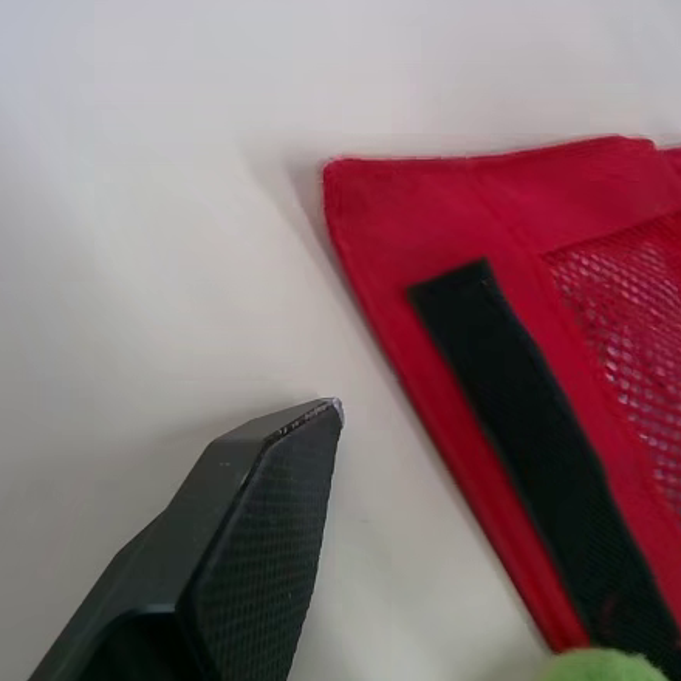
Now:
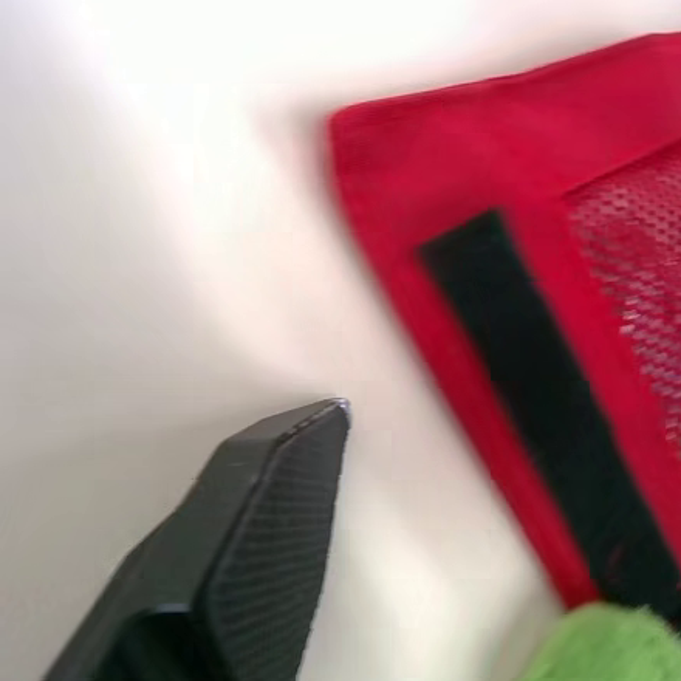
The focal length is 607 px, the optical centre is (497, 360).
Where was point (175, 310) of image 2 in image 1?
[366, 432]
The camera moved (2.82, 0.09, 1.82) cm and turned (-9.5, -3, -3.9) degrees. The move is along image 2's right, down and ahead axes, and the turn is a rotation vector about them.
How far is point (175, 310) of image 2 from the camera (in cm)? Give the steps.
Match in image 1: (366, 432)
Lens distortion: small
Corrected for the turn = (366, 432) rotated by (9.5, 3, 3.9) degrees = (398, 323)
Disparity in x = 398 - 175 = 223 px
Pixels from centre = 398 - 497 = -99 px
Depth = (focal length × move right - pixels from centre × move ahead) / disparity = (607 × 2.82 - (-99) × 1.82) / 223 = (1711.74 - (-180.18)) / 223 = 1891.92 / 223 = 8.5 cm
